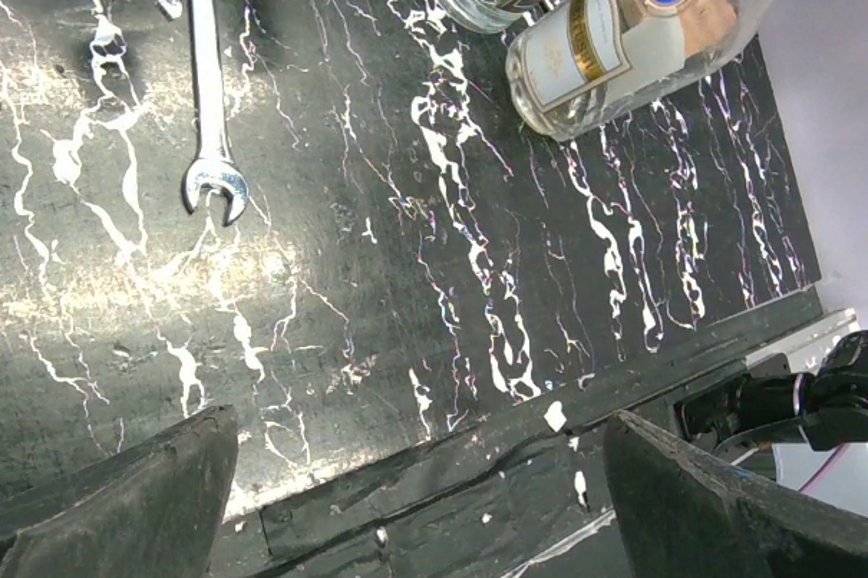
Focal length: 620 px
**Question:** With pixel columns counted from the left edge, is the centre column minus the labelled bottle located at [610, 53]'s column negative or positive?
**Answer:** Negative

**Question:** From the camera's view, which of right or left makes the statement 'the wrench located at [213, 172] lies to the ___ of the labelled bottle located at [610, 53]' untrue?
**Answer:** Right

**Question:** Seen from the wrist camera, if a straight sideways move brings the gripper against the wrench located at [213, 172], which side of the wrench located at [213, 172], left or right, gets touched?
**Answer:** Right

